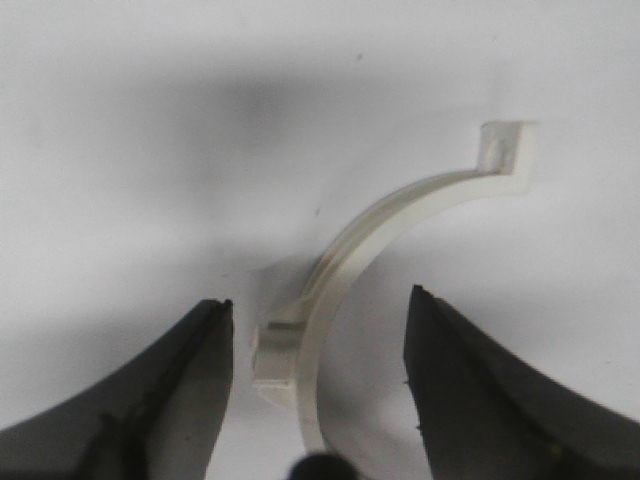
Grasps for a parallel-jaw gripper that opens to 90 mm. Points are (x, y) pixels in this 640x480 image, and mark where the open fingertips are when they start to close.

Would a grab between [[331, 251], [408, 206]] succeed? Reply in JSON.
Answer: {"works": false, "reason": "too_narrow"}

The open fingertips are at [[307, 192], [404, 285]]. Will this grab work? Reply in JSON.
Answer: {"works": true}

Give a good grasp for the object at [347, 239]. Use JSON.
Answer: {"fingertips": [[325, 205], [397, 265]]}

